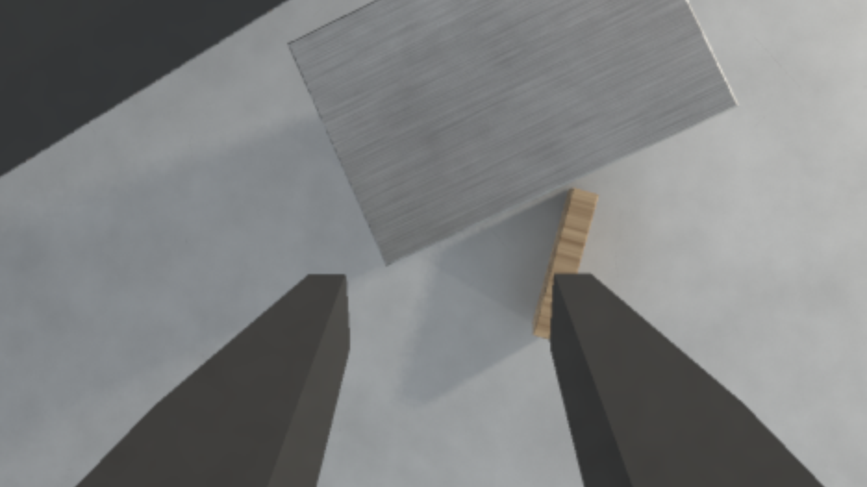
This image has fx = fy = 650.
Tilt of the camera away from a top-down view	9°
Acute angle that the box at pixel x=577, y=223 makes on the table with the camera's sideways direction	75°
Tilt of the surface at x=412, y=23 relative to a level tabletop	0°
